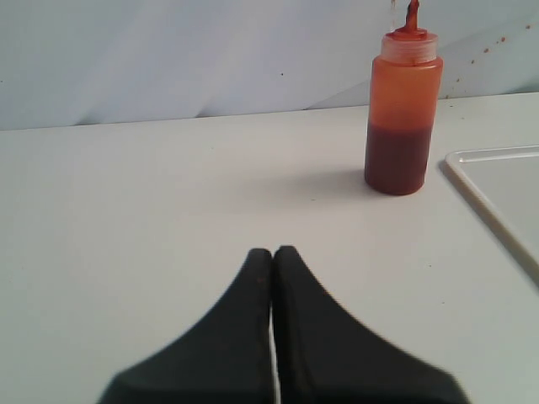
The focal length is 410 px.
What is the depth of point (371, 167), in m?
0.470
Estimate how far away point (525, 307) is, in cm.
32.1
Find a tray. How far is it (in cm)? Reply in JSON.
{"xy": [496, 181], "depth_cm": 47.0}
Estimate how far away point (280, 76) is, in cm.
65.4
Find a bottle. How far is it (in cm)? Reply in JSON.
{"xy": [402, 109], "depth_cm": 41.7}
